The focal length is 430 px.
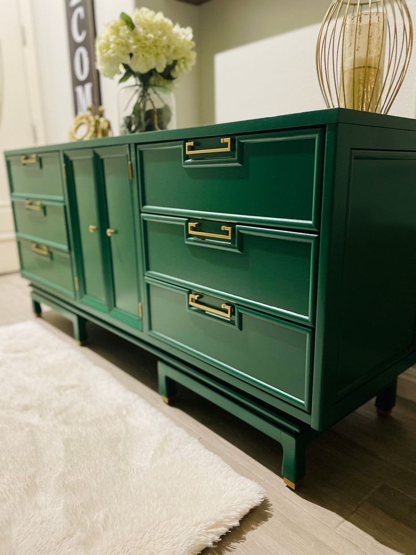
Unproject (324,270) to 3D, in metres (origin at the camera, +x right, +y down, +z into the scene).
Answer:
(0.24, -0.01, 0.88)

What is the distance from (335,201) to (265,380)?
1.60 feet

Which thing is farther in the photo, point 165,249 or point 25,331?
point 25,331

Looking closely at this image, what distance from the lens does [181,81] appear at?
1.96m

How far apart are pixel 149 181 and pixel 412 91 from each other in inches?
32.4

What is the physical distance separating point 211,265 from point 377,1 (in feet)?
2.51

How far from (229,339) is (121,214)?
0.63 m

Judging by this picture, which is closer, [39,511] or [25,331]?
[39,511]

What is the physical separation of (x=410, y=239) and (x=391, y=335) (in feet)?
0.85

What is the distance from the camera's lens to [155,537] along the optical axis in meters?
0.89

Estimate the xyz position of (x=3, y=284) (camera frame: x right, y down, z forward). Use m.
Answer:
(-1.43, 0.05, 2.99)

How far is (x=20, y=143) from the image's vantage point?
10.5ft

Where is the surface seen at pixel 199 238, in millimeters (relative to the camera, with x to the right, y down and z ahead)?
(-23, -108, 1177)

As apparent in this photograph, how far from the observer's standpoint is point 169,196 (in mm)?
1248

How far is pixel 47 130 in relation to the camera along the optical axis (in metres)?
3.07

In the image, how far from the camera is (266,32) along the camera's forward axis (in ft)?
5.36

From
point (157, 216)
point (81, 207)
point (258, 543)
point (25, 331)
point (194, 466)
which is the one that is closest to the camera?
point (258, 543)

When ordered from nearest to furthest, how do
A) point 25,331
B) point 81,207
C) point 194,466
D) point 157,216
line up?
point 194,466
point 157,216
point 81,207
point 25,331

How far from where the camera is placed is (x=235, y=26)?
69.3 inches

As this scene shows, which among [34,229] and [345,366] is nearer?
[345,366]

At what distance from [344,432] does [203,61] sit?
1.66 meters

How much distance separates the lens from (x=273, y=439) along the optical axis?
1.20 meters

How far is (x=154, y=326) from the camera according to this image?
1.45 meters
